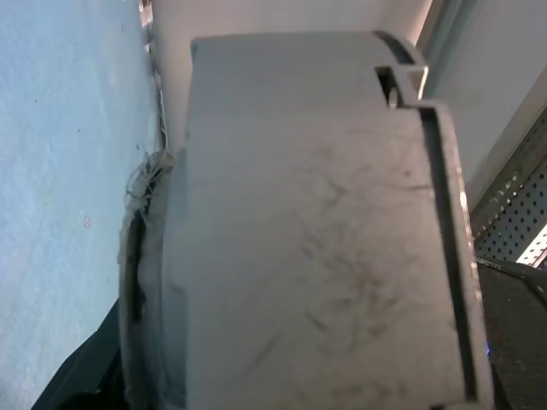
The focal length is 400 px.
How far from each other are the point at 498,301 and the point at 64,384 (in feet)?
0.26

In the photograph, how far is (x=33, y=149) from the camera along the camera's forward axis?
28.2 cm

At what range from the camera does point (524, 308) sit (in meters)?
0.07

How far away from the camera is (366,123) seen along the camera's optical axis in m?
0.06

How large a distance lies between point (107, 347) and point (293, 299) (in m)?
0.04

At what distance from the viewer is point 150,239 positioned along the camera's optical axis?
0.07m

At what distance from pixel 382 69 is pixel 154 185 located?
0.143 ft

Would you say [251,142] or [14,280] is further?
[14,280]

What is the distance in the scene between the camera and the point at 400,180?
5.9cm

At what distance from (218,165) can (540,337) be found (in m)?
0.06

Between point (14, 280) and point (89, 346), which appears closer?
point (89, 346)

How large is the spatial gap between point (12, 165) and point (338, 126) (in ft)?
0.84

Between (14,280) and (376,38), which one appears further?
(14,280)

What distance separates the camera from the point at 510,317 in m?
0.07

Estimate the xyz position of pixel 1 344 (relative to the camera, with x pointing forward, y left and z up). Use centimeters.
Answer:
(22.4, 15.1, -7.8)

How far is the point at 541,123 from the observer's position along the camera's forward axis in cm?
70.7

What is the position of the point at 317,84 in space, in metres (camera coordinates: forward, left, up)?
(0.065, -0.007, 0.019)

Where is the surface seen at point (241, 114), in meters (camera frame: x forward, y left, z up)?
(0.063, 0.005, 0.014)

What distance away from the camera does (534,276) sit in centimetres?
7.1

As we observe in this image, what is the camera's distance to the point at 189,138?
62mm

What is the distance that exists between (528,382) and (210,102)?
76 millimetres
